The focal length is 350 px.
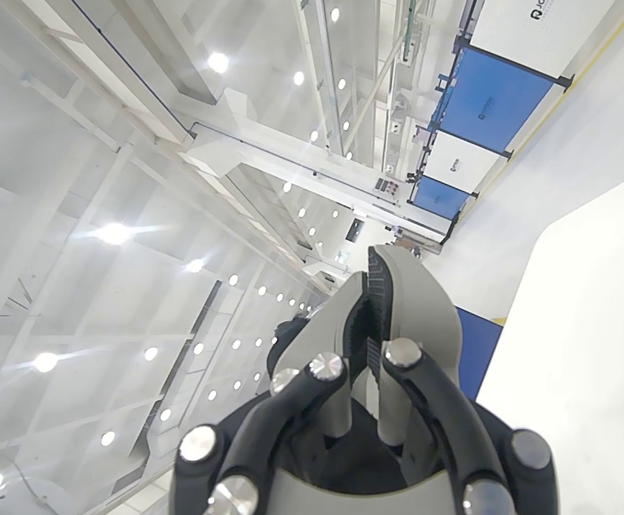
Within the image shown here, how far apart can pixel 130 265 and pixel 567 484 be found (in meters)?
4.04

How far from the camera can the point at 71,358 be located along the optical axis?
3.44 m

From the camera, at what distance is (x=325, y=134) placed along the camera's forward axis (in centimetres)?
544.9

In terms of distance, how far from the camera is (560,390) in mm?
421

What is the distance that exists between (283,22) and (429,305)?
492.1 cm

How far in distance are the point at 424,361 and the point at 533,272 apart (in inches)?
28.59

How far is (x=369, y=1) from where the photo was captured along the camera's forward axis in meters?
4.58

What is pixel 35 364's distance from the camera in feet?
10.16

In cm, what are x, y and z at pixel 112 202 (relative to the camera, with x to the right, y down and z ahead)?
(-186.1, -51.9, 327.1)

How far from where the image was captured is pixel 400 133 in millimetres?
5831

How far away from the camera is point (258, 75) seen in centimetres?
413.3

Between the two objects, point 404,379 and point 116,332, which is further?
point 116,332

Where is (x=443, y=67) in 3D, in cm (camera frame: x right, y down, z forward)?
(200.5, -296.0, 520.8)

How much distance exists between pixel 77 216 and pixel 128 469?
12.013 ft

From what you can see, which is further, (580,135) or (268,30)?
(268,30)

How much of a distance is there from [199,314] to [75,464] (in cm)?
223.5

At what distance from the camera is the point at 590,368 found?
38.4 centimetres

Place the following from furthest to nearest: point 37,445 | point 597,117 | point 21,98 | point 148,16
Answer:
point 37,445
point 148,16
point 21,98
point 597,117

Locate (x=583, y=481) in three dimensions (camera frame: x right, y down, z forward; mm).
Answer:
(276, 229, 309)

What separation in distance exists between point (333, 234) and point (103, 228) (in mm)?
3146

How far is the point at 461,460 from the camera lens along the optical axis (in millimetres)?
61

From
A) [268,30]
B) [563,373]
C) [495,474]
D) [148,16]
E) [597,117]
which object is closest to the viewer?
[495,474]

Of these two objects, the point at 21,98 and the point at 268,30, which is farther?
the point at 268,30
